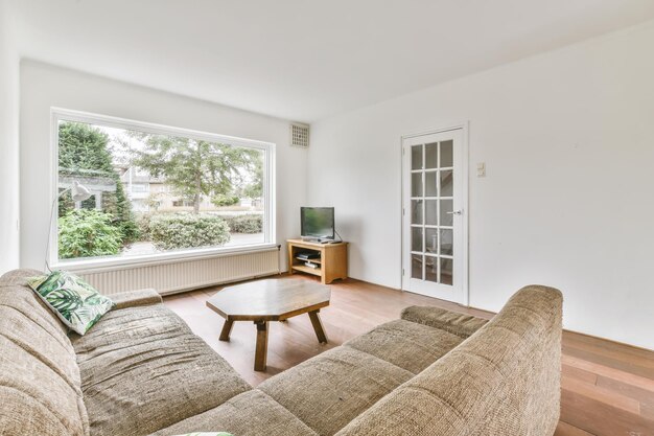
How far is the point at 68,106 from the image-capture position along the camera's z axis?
9.95ft

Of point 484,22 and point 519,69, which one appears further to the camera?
point 519,69

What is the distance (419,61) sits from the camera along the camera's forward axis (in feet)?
9.45

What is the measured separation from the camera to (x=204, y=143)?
4125 millimetres

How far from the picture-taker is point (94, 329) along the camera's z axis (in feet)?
5.62

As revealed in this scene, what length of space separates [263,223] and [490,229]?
3150 mm

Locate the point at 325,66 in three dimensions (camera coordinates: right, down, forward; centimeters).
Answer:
(-2, -147, 298)

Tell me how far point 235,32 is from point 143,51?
0.92 meters

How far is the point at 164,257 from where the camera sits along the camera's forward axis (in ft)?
12.1

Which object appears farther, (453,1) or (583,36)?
(583,36)

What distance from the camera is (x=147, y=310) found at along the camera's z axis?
6.60ft

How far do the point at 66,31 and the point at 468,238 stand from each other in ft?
13.1

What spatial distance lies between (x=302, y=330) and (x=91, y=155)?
9.63 feet

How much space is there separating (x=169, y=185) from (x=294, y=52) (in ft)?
7.52

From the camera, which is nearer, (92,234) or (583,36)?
(583,36)

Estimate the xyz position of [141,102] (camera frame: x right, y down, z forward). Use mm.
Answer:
(-2091, -1296, 3455)

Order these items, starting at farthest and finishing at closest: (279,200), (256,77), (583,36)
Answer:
(279,200) > (256,77) > (583,36)

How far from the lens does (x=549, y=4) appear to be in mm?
2084

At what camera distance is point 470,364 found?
0.75 meters

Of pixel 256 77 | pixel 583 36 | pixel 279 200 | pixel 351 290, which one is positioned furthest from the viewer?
pixel 279 200

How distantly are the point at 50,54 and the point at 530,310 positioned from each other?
4.00m

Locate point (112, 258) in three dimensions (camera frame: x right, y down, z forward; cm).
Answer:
(-239, 45, 340)

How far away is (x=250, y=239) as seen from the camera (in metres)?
4.67
